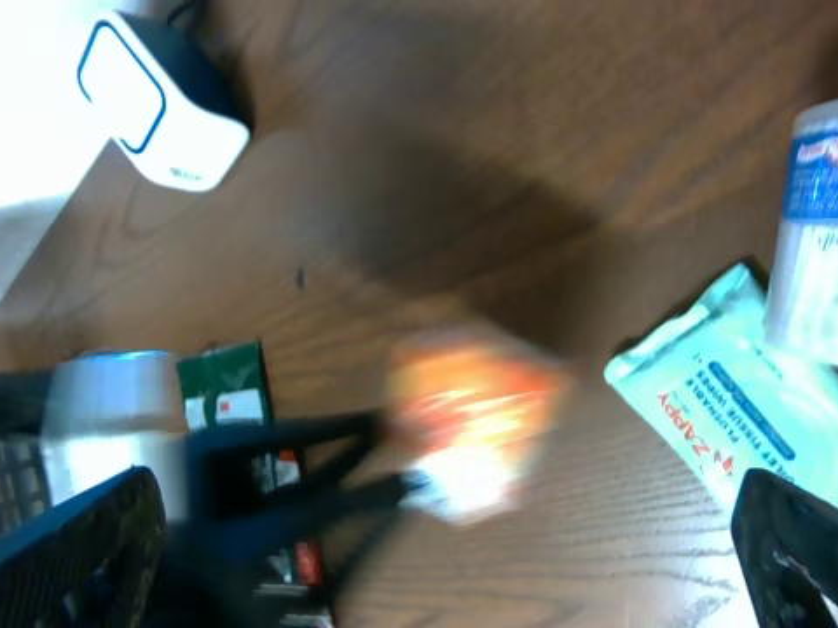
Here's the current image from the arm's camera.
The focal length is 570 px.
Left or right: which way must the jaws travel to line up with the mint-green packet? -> right
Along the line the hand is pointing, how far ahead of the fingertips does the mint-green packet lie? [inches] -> 5.2
